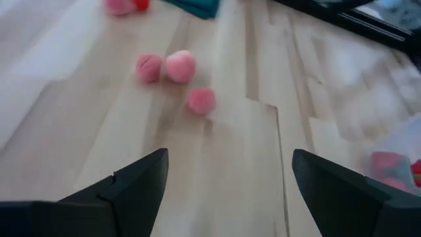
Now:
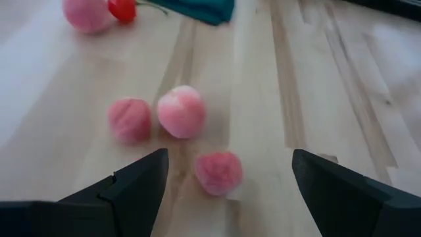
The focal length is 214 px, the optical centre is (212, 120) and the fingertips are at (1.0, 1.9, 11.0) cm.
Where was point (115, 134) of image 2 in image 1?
[139, 75]
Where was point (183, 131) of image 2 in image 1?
[181, 77]
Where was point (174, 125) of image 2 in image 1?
[175, 72]
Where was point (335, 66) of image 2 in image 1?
[287, 55]
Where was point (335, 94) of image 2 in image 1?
[283, 73]
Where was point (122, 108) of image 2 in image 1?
[145, 59]
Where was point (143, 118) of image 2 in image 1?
[157, 66]
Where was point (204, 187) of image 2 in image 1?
[192, 108]
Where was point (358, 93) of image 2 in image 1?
[300, 74]
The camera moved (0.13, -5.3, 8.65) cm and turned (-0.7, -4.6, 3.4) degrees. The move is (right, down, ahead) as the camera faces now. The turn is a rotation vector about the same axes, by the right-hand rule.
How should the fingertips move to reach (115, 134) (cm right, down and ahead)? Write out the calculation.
Match in image 1: (139, 75)
Lens distortion: small
Corrected for the turn = (139, 75) rotated by (0.7, 4.6, -3.4) degrees = (155, 77)
Parallax in y = 77 − 134 = -57 px
Pixels from centre = 77 − 120 = -43 px
Depth = (focal length × move down − pixels from centre × move ahead) ÷ parallax = (214 × (-5.3) − (-43) × 8.65) ÷ (-57) = (-1134.2 − (-371.95)) ÷ (-57) = -762.25 ÷ (-57) = 13.4 cm
Right of the camera = (x − centre x) × depth ÷ focal length = (115 − 212) × 13.4 ÷ 214 = -6.1 cm
Down from the camera = (y − centre y) × depth ÷ focal length = (134 − 120) × 13.4 ÷ 214 = 0.9 cm
From the fingertips = (right, down, depth) − fingertips = (-6.1, 0.9, 13.4) − (1.0, 1.9, 11.0) = (-7.1, -1.0, 2.4) cm
Would the fingertips close on that exact spot? no
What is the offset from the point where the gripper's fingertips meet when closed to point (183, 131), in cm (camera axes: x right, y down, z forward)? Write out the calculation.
Match in image 1: (181, 77)
Lens distortion: small
Corrected for the turn = (181, 77) rotated by (0.7, 4.6, -3.4) degrees = (196, 76)
Parallax in y = 76 − 131 = -55 px
Pixels from centre = 76 − 120 = -44 px
Depth = (focal length × move down − pixels from centre × move ahead) ÷ parallax = (214 × (-5.3) − (-44) × 8.65) ÷ (-55) = (-1134.2 − (-380.6)) ÷ (-55) = -753.6 ÷ (-55) = 13.7 cm
Right of the camera = (x − centre x) × depth ÷ focal length = (183 − 212) × 13.7 ÷ 214 = -1.9 cm
Down from the camera = (y − centre y) × depth ÷ focal length = (131 − 120) × 13.7 ÷ 214 = 0.7 cm
From the fingertips = (right, down, depth) − fingertips = (-1.9, 0.7, 13.7) − (1.0, 1.9, 11.0) = (-2.9, -1.2, 2.7) cm
Would the fingertips close on that exact spot? no
